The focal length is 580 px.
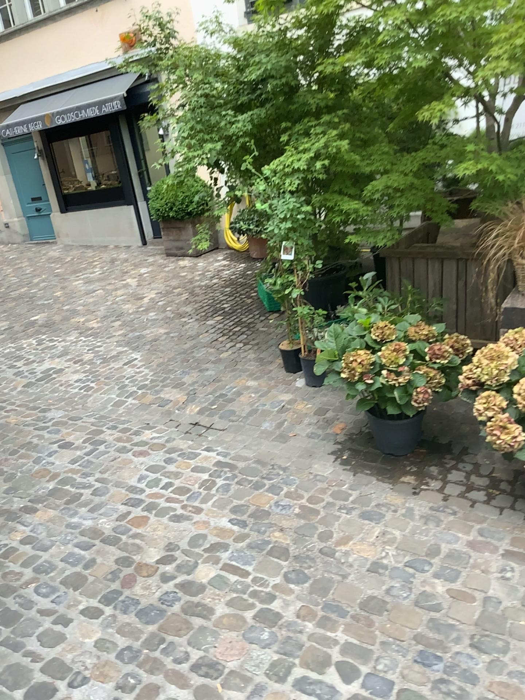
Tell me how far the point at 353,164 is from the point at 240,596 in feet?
8.76

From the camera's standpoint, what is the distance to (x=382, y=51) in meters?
2.81

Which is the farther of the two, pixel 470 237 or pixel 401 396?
pixel 470 237

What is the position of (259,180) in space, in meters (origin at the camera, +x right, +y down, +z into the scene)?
(-0.01, -1.07, 3.87)

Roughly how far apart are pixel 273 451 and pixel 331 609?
1.19 m

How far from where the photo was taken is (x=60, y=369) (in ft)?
15.8

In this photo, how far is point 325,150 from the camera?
3.68 metres

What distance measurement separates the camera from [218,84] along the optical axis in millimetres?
3959

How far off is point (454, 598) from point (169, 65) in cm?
383

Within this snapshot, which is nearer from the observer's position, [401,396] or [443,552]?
[443,552]

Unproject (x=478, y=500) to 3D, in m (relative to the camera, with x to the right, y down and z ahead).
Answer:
(0.96, 0.70, 2.57)

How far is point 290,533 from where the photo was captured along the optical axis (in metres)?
2.47

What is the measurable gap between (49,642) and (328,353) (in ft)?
5.56

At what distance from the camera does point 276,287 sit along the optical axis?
4.09m

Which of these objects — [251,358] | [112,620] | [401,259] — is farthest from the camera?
[251,358]

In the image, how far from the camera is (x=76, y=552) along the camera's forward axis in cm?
252

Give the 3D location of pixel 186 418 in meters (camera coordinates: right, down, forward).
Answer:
(-0.47, 0.48, 3.67)

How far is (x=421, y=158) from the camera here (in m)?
3.82

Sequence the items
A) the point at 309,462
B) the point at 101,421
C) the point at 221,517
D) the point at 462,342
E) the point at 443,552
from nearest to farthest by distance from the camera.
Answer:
the point at 443,552
the point at 221,517
the point at 462,342
the point at 309,462
the point at 101,421

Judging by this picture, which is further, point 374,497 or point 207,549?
point 374,497

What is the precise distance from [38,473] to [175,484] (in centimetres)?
84

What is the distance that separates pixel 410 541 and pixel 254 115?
294 centimetres

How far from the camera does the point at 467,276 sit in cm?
397
